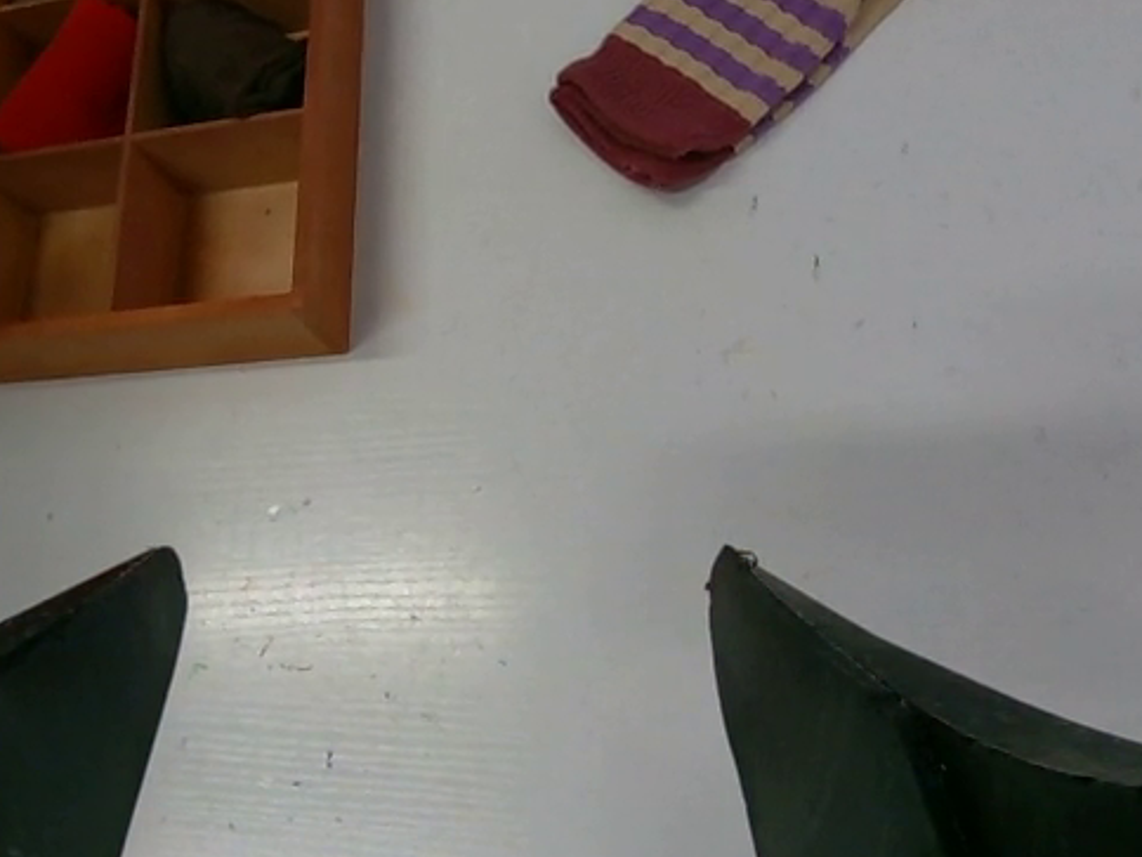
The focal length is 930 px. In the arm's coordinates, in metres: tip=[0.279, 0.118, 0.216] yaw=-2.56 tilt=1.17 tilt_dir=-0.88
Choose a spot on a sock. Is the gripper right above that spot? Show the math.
Sock: pixel (756, 17)
Spot straight below the gripper: (605, 663)
Error right in the picture: about 0.074 m
Error up in the picture: about 0.265 m
Picture right, in the arm's axes = (cos(yaw), sin(yaw)) = (cos(-2.56), sin(-2.56)) = (-0.836, -0.549)
Picture up, in the arm's axes = (-sin(yaw), cos(yaw)) = (0.549, -0.836)
Move = error right * picture right + error up * picture up = 0.074 * (-0.836, -0.549) + 0.265 * (0.549, -0.836) = (0.084, -0.262) m
Goal = tip + move = (0.279, 0.118) + (0.084, -0.262) = (0.363, -0.144) m
Length of the move = sqrt(0.084^2 + (-0.262)^2) = 0.275 m
Lined up (within 0.02 m)? 0.275 >= 0.02, so no
